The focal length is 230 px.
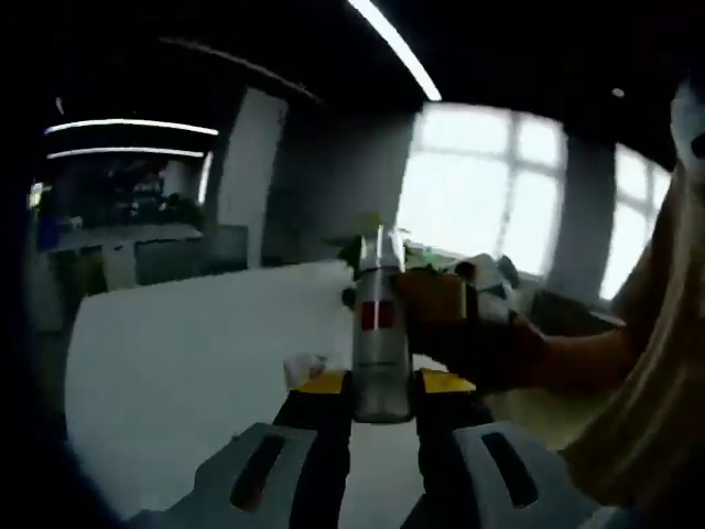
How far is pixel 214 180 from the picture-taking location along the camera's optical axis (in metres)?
2.10

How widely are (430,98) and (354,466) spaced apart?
272.7cm

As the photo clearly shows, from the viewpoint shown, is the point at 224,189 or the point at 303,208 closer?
the point at 224,189

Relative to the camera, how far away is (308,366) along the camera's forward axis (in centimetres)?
33.0

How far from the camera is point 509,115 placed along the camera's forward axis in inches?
67.80

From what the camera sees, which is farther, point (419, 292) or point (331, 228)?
point (331, 228)

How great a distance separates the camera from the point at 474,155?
201.7 centimetres

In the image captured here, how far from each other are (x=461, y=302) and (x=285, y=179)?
3.55m

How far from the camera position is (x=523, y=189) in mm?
1833

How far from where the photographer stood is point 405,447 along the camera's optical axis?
13.61 inches

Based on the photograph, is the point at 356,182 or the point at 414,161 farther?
the point at 356,182

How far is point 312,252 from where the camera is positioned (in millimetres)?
3063

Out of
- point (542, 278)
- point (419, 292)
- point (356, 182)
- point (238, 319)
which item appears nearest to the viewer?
point (419, 292)

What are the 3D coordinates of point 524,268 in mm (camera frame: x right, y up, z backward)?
(1457, 28, -1946)

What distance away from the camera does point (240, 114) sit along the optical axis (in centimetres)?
184.6

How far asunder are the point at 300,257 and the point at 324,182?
108.4 cm

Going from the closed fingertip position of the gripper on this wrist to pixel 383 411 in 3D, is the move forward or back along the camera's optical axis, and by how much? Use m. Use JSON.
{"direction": "back", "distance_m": 0.033}

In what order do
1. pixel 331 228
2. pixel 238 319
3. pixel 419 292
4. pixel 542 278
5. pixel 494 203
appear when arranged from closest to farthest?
pixel 419 292 → pixel 238 319 → pixel 542 278 → pixel 494 203 → pixel 331 228

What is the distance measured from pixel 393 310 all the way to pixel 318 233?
2.97 metres

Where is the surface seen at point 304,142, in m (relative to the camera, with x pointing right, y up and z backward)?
(-1.017, 1.852, -2.906)

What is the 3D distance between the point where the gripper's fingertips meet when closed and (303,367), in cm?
23.8

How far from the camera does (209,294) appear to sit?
77.4 centimetres

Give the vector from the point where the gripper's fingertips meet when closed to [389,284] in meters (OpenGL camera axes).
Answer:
(0.011, 0.043, -0.007)

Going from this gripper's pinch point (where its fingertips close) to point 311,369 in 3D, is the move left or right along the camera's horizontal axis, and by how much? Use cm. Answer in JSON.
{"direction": "left", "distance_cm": 9.8}

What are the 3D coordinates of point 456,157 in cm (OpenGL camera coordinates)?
(84.0, 117.6, -210.8)

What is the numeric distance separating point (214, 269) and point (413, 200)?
203.4 cm

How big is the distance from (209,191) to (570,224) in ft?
12.81
